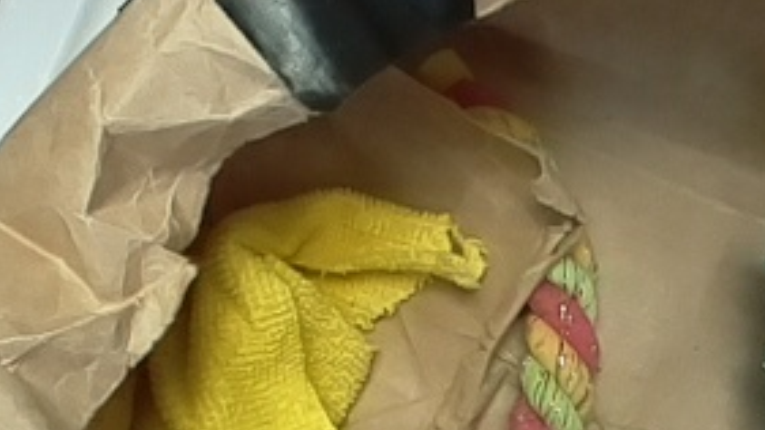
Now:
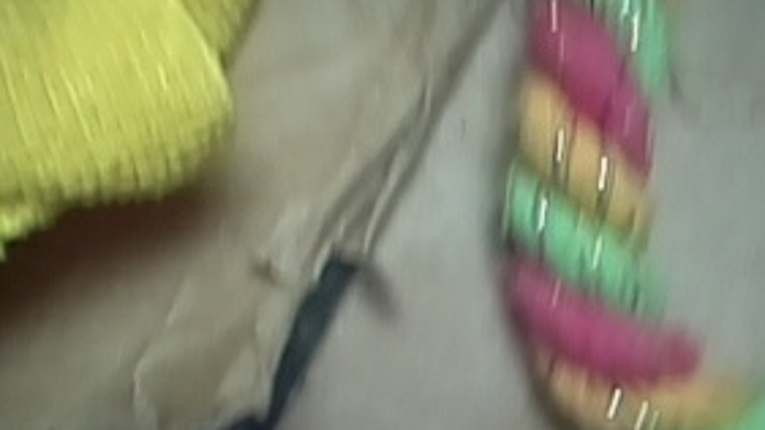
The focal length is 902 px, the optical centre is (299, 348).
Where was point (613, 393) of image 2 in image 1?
out of view
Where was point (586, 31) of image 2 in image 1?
[537, 424]
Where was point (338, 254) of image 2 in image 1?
out of view
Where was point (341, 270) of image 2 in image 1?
out of view
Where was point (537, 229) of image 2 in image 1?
out of view
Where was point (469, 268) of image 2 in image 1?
out of view
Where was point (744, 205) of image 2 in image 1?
out of view
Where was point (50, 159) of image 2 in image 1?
out of view
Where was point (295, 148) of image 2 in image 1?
out of view
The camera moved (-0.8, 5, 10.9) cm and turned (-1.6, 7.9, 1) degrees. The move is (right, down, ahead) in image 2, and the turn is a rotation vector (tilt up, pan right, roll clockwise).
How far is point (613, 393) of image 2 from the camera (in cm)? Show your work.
Match in image 1: out of view, so can't triangulate
Depth ≈ 11.0 cm
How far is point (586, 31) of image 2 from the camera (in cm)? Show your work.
Match in image 1: (537, 424)
Lens distortion: small
With the camera's turn undone = (537, 424) rotated by (1.6, -7.9, -1) degrees = (409, 394)
Disparity in y = 394 - 31 = 363 px
Pixels from centre = 394 - 348 = 46 px
Depth = (focal length * move down - pixels from centre * move ahead) / disparity = (902 * 5 - 46 * 10.9) / 363 = (4510 - 501.4) / 363 = 4008.6 / 363 = 11.0 cm
